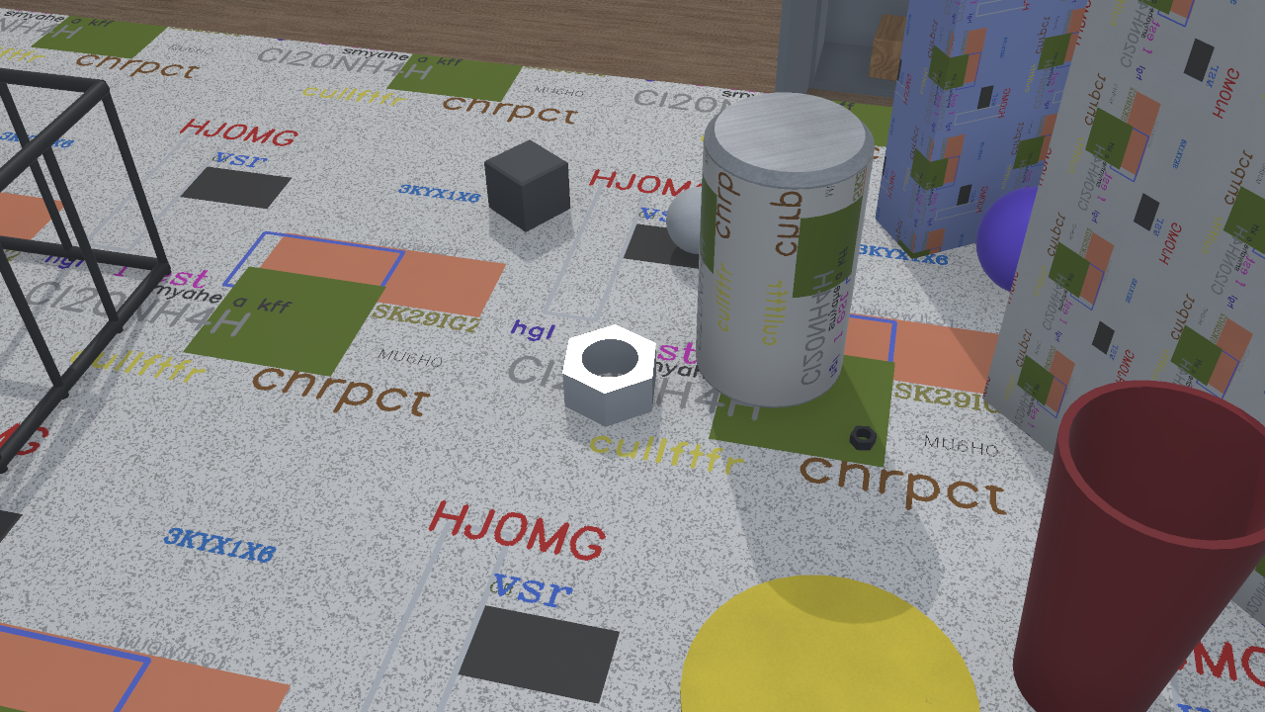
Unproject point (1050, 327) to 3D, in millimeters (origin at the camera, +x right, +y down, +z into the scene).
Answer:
(165, -11, 468)

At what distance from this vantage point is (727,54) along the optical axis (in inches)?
93.21

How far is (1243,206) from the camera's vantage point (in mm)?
374

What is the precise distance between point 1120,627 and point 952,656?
0.079 metres

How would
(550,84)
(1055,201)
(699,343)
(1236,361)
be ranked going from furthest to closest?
(550,84), (699,343), (1055,201), (1236,361)

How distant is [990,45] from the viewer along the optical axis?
523 millimetres

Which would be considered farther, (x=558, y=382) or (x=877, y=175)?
(x=877, y=175)

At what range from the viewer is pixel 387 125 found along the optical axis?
2.278ft

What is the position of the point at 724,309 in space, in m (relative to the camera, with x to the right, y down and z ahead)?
(0.038, -0.019, 0.487)

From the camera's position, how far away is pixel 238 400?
52.4 centimetres

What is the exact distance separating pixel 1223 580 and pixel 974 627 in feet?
0.380

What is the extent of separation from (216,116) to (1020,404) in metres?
0.487

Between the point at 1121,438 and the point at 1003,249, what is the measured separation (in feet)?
0.613

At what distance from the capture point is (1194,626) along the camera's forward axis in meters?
0.348

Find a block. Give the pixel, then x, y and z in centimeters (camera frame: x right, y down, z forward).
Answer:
[528,185], at (-5.3, -8.6, 59.7)

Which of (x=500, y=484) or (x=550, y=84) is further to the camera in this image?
(x=550, y=84)

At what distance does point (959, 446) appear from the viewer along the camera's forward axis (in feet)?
1.639

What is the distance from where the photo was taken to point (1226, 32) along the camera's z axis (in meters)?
0.357
